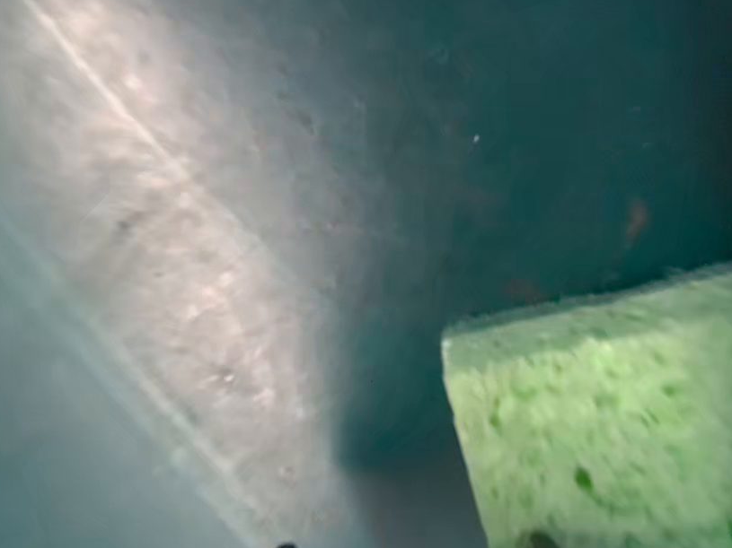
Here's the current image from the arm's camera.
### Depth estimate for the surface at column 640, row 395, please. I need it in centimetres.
About 8.8 centimetres

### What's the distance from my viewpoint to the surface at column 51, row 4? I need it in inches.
About 3.9 inches

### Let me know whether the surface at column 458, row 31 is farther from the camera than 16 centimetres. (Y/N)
N

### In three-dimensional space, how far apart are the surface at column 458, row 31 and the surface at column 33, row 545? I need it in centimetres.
About 12.1 centimetres

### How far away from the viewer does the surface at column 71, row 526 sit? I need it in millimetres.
About 124 millimetres

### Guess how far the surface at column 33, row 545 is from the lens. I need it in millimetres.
About 126 millimetres

